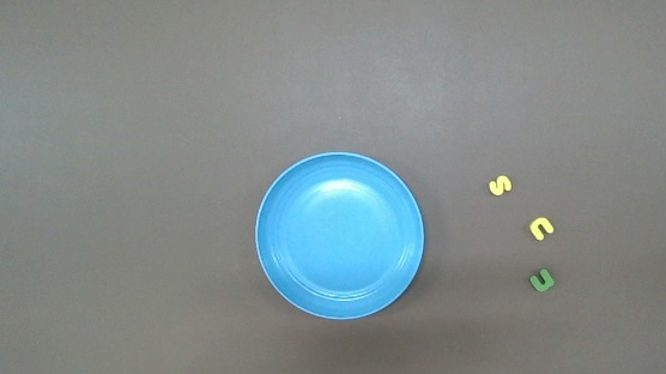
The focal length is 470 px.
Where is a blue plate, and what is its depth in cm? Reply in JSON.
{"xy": [339, 224], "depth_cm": 56.2}
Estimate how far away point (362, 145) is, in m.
0.55
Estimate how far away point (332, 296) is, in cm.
56.7
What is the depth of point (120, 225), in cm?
57.3
